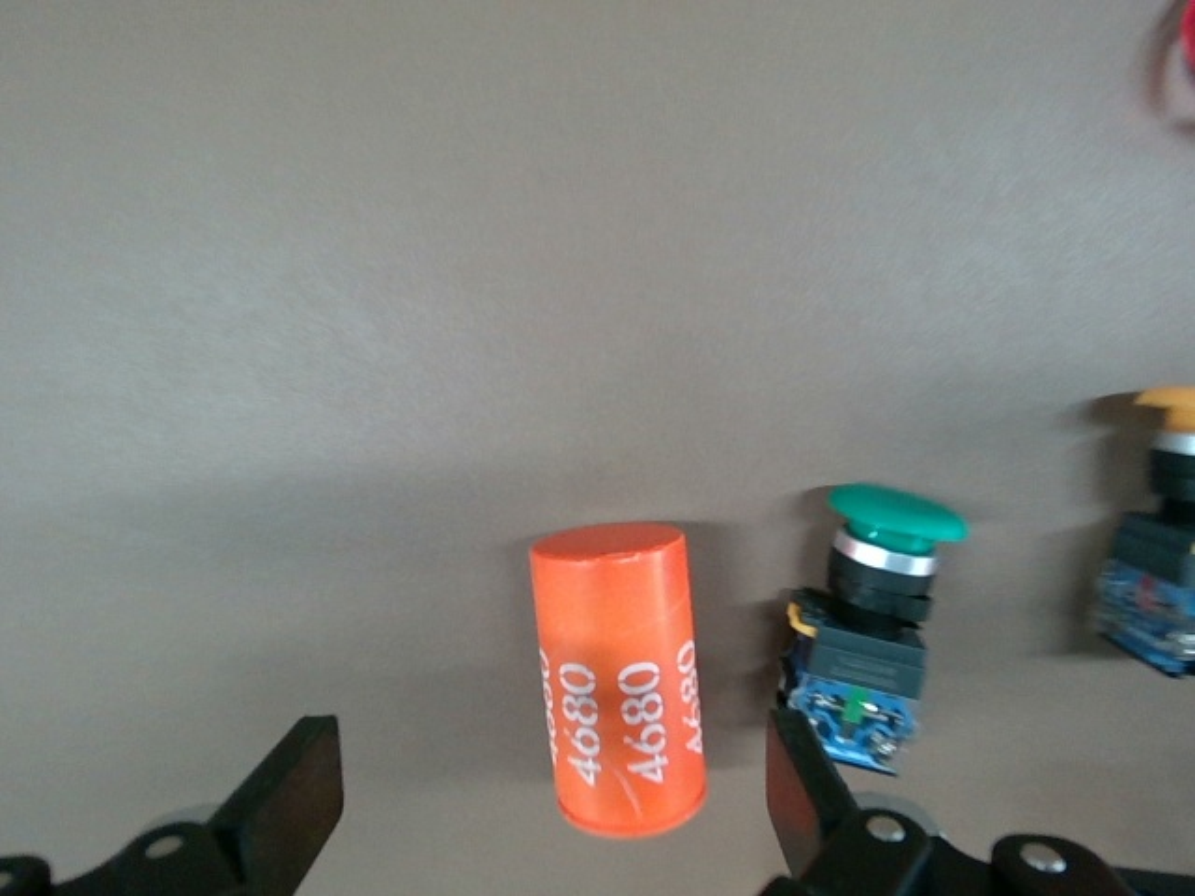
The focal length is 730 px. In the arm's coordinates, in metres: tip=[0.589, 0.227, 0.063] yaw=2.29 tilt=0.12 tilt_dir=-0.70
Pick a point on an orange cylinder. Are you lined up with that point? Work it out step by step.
Orange cylinder: at (611, 583)
Spot straight below the gripper: (580, 669)
Gap right in the image ~ 0.008 m
Gap up in the image ~ 0.025 m
Image right, in the arm's axes = (cos(yaw), sin(yaw)) = (cos(2.29), sin(2.29)) = (-0.659, 0.752)
Image up, in the arm's axes = (-sin(yaw), cos(yaw)) = (-0.752, -0.659)
Move = gap right * image right + gap up * image up = 0.008 * (-0.659, 0.752) + 0.025 * (-0.752, -0.659) = (-0.024, -0.010) m
Goal = tip + move = (0.589, 0.227) + (-0.024, -0.010) = (0.565, 0.217) m
Distance to move = sqrt((-0.024)**2 + (-0.010)**2) = 0.026 m
Lined up (within 0.02 m)? 0.026 >= 0.02, so no
